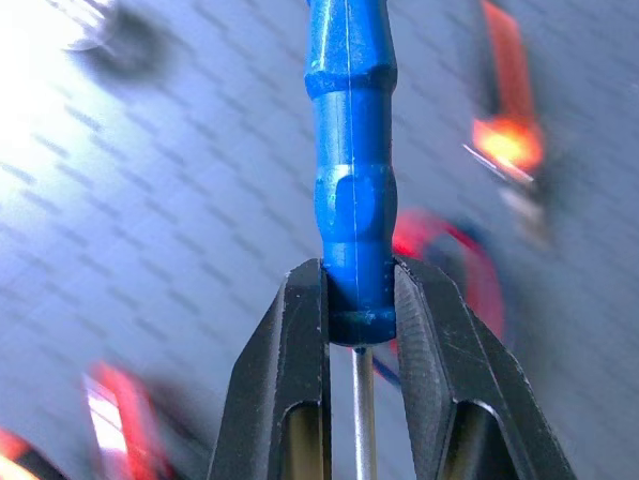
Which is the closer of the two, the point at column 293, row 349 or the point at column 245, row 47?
the point at column 293, row 349
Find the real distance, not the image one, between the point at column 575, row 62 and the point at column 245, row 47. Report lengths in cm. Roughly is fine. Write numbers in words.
twenty-three centimetres
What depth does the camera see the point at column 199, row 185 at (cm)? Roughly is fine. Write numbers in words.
twenty-seven centimetres
